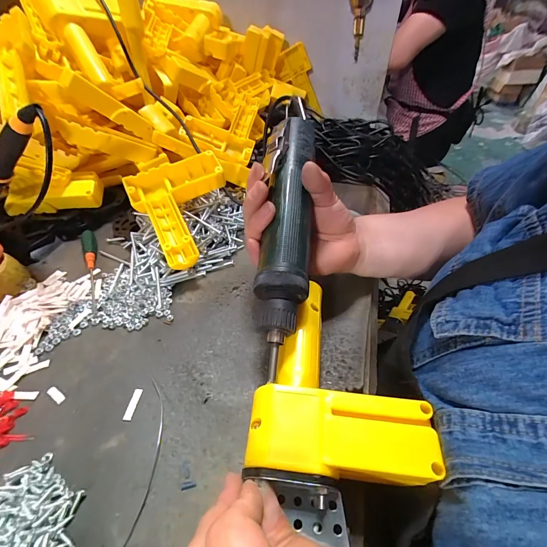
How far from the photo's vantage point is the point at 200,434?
0.748 feet

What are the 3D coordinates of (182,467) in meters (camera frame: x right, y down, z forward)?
(-0.064, 0.136, 0.212)

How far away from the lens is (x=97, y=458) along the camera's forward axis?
21.6cm

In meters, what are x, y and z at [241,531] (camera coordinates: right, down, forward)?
(-0.014, 0.110, 0.129)

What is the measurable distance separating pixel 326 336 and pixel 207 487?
15.4cm

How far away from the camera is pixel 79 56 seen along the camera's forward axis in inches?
16.35

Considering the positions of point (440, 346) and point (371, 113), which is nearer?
point (440, 346)

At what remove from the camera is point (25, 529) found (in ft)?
0.595

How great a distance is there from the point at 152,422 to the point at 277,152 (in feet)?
0.795

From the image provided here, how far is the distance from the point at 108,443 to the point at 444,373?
0.240m

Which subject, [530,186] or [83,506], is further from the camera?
[530,186]

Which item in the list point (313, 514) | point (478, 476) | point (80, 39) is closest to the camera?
point (478, 476)

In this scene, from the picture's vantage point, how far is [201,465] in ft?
0.699

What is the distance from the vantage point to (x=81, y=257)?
0.374 meters

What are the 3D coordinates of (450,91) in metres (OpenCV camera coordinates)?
(0.644, -0.662, 1.103)

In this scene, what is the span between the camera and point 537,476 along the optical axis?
0.446 feet

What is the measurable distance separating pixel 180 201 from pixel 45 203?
18.0 centimetres

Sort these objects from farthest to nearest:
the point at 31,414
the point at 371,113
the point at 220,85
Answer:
the point at 371,113 > the point at 220,85 > the point at 31,414

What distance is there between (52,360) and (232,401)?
17.1 centimetres

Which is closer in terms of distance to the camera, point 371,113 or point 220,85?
point 220,85

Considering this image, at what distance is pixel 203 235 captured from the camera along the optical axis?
378 millimetres

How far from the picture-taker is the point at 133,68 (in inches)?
17.73

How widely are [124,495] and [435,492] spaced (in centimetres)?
19.4
